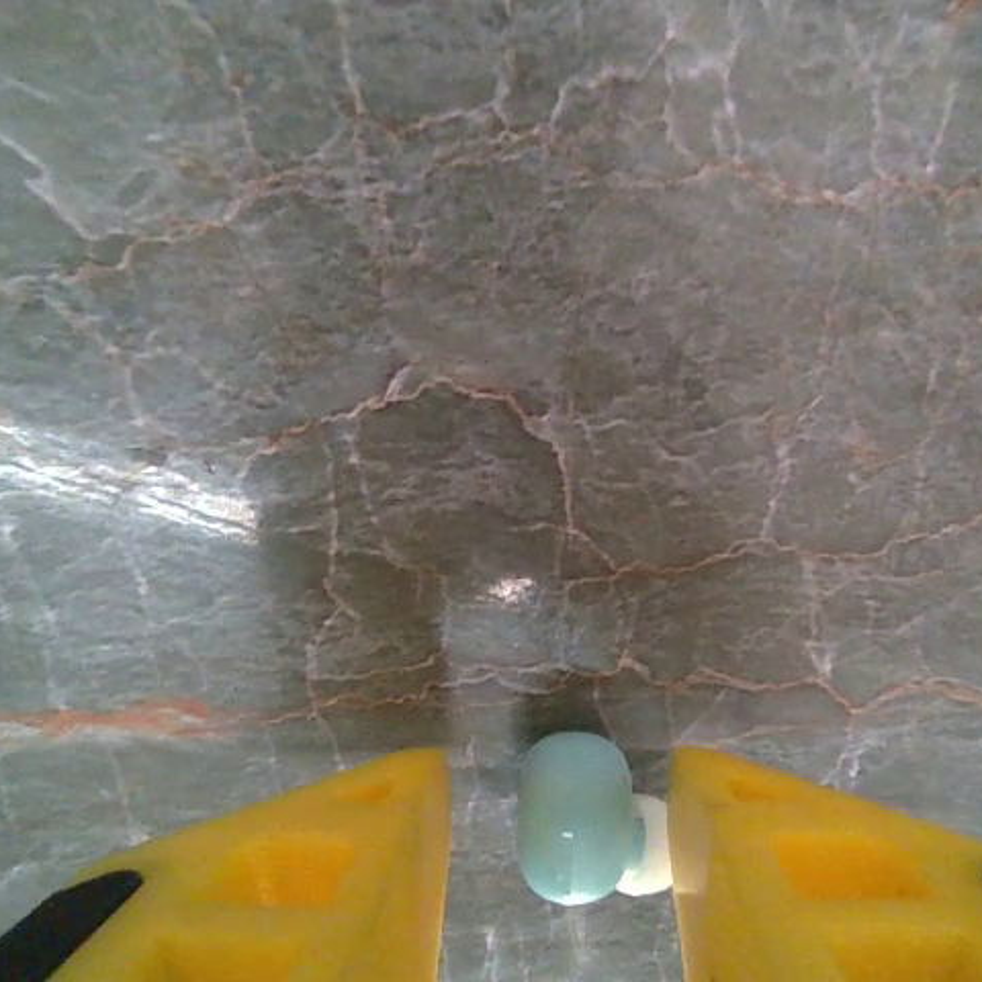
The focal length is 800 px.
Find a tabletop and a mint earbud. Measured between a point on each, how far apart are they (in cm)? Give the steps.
Tabletop: at (755, 307), depth ≈ 8.1 cm
Mint earbud: at (575, 815), depth ≈ 9.3 cm
Offset across the image ≈ 5.9 cm
Depth offset = 9.3 - 8.1 = 1.2 cm
Distance = √(offset across the image² + depth offset²) = √(5.9² + 1.2²) = 6.0 cm
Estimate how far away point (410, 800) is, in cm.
7.6
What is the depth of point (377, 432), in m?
0.083
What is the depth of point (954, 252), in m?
0.081
